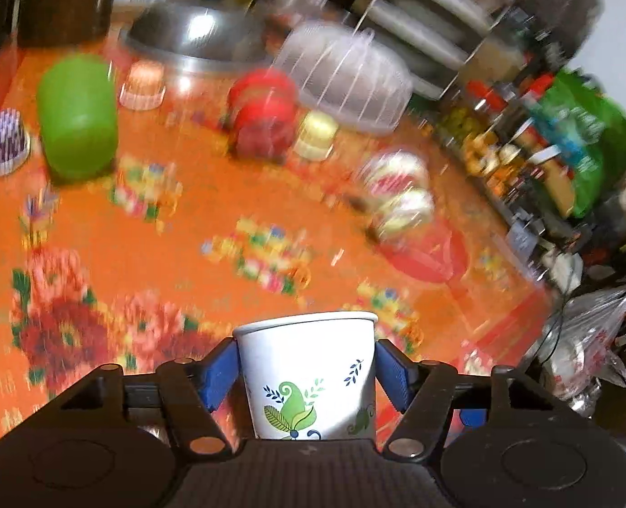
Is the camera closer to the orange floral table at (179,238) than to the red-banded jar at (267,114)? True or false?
True.
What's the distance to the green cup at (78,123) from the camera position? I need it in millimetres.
170 millimetres.
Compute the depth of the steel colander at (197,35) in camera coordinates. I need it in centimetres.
36.4 centimetres.
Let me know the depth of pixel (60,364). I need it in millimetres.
137 millimetres.
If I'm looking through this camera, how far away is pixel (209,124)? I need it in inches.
12.3 inches.
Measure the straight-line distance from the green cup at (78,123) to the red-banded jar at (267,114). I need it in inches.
6.0 inches.
